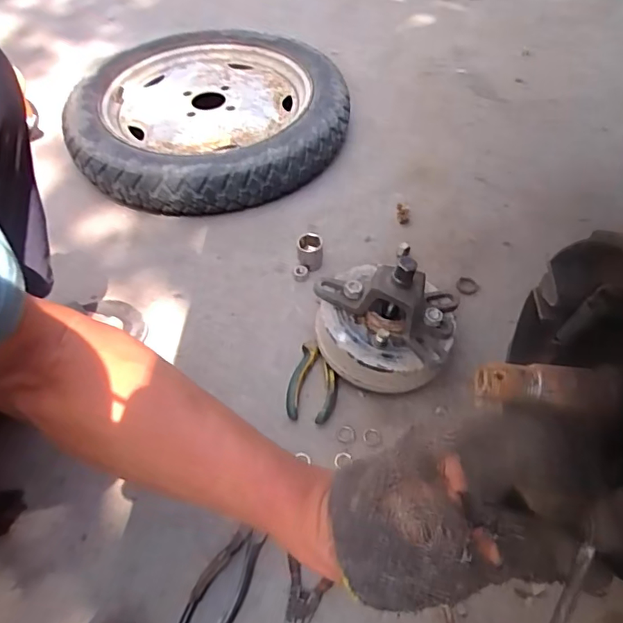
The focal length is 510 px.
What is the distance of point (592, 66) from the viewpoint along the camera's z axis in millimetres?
1085

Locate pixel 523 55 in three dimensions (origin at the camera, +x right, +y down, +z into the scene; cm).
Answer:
(45.9, -55.4, 111.4)

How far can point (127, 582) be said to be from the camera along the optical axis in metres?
0.515

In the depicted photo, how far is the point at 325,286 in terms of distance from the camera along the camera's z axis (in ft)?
2.105

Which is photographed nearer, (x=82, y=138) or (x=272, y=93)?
(x=82, y=138)

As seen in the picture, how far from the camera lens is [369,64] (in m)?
1.130

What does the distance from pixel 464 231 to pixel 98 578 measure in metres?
0.672

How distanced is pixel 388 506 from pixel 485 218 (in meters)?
0.678

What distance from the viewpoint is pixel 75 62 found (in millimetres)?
1277

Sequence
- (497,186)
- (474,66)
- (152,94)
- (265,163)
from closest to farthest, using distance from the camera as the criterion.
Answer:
(265,163) → (497,186) → (152,94) → (474,66)

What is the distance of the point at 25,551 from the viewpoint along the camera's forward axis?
1.761ft

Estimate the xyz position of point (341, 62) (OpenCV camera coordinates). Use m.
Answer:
(0.066, -0.548, 1.129)

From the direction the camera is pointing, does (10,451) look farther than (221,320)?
No

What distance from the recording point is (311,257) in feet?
2.437

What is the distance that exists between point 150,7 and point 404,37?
687 mm

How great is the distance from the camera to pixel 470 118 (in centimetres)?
101.5

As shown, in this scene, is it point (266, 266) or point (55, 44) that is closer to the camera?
point (266, 266)

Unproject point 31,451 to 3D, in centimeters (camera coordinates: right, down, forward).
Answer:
(-32.2, 16.2, 59.2)

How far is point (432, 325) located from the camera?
0.614m

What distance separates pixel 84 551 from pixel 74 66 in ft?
3.901

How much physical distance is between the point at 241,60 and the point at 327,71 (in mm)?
206

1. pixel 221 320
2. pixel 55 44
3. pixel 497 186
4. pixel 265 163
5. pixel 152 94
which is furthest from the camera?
pixel 55 44

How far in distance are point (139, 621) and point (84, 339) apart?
31.2cm
